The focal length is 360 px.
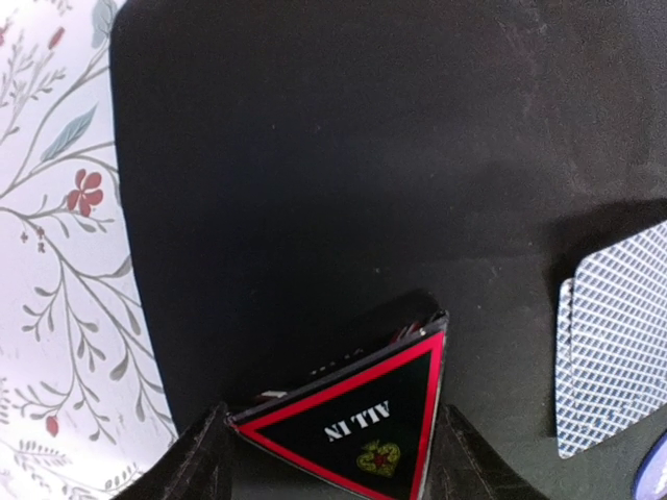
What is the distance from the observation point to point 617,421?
84 millimetres

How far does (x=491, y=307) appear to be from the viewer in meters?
0.090

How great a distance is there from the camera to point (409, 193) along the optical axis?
9.0 cm

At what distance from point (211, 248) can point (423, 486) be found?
8.6 centimetres

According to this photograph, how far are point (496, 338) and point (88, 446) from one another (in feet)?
0.486

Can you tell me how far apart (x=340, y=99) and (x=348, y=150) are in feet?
0.046

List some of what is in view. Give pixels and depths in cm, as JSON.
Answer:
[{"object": "triangle", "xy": [354, 417], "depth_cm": 8.6}]

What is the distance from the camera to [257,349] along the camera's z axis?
0.093 meters

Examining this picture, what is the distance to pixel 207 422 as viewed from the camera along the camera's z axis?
78mm

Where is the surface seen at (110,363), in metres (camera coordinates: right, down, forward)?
(-0.072, 0.038, 0.096)

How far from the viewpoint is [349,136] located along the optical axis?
3.50 inches

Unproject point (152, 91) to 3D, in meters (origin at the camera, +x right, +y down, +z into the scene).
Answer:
(-0.052, -0.045, 0.089)

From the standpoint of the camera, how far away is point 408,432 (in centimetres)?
8.5

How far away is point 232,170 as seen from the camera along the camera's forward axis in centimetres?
9.0

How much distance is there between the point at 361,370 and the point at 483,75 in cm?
8.7
